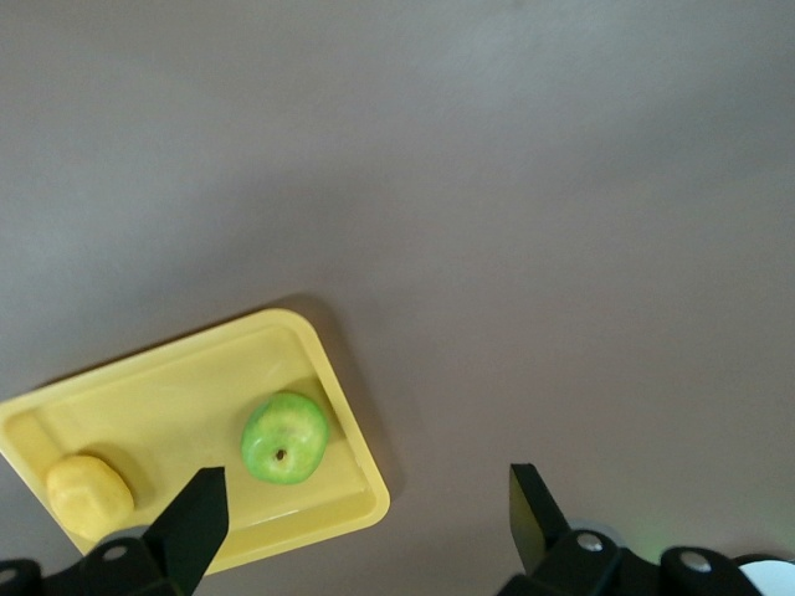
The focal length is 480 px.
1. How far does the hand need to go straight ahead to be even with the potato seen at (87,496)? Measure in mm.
About 279 millimeters
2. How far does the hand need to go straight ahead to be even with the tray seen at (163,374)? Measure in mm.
About 294 millimeters
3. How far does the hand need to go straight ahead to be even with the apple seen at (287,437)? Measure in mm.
About 249 millimeters
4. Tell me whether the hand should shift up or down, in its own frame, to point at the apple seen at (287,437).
Down
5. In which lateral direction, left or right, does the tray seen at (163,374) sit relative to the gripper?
Left
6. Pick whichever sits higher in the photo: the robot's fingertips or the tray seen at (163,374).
The tray seen at (163,374)
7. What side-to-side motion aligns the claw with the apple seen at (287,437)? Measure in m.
Left: 0.09 meters
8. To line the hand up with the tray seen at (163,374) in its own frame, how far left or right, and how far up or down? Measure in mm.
Left: 214 millimeters, down: 46 millimeters
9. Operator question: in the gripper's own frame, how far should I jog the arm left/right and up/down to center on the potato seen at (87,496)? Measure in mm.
Left: 287 millimeters, down: 161 millimeters
